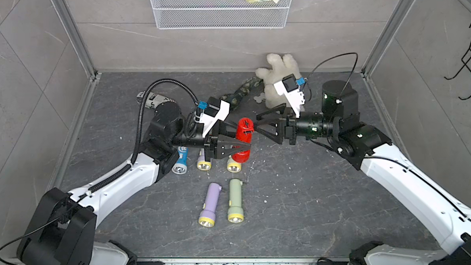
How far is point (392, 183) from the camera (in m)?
0.502
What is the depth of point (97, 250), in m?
0.534
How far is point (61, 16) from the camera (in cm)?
102.3
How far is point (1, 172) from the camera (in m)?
0.764
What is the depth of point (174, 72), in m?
1.229
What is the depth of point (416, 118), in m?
0.990
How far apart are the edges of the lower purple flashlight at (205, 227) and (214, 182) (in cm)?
12.8
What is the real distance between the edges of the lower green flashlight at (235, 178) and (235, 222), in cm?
12.4
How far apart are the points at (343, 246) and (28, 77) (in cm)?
103.2
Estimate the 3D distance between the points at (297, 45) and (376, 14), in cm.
29.5
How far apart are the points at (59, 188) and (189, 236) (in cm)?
45.2
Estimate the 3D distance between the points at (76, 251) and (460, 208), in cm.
57.5
